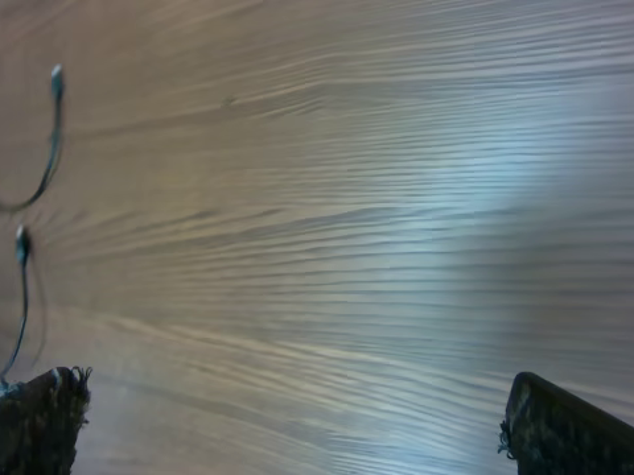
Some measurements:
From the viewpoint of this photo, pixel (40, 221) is 52.5 centimetres away.
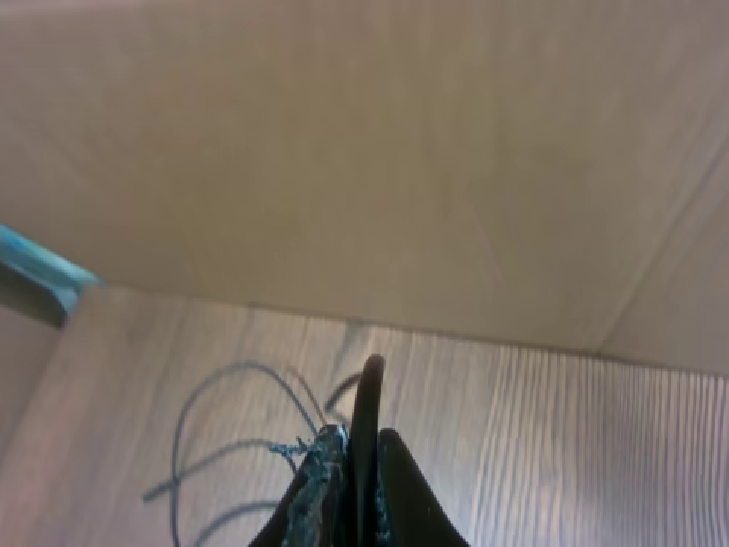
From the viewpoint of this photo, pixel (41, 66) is 24.6 centimetres away.
